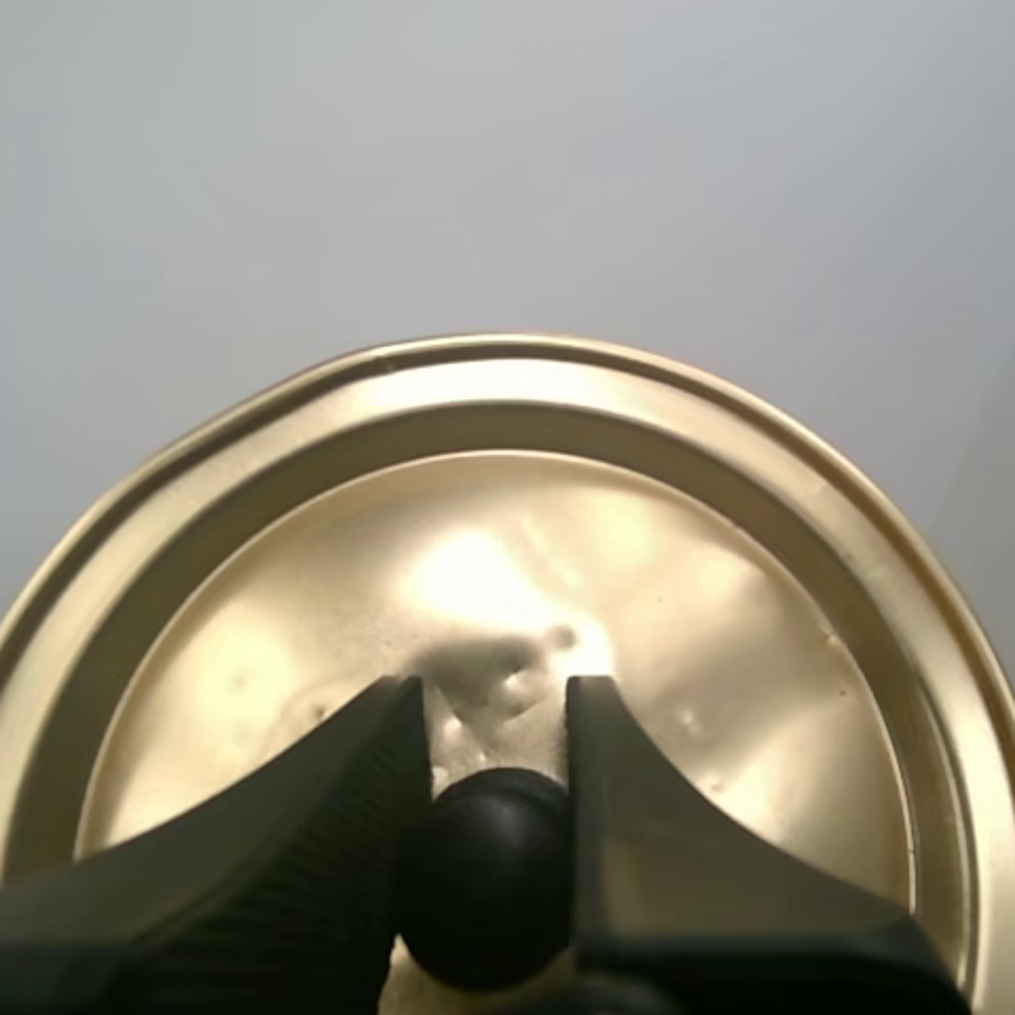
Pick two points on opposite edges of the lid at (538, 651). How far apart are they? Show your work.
Actual size ≈ 15.6 cm
Edge pixels: (18, 603), (1010, 696)
Size in the image = √((1010 - 18)² + (696 - 603)²) = 996 px
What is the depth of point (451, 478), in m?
0.147
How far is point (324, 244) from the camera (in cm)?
32.4
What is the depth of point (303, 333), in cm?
32.6
